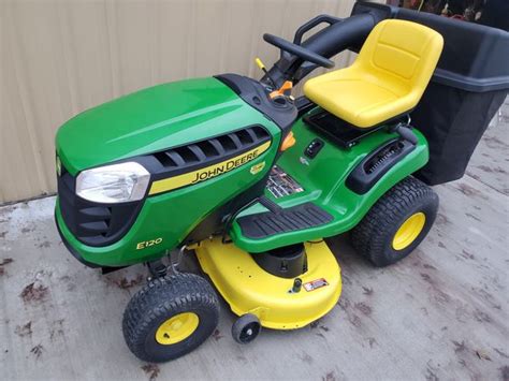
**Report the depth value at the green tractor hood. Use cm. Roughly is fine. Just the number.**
199

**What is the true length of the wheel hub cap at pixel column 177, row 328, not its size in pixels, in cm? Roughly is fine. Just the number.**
15

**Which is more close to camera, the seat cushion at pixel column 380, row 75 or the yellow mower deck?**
yellow mower deck

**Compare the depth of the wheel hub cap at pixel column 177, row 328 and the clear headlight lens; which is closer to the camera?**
clear headlight lens

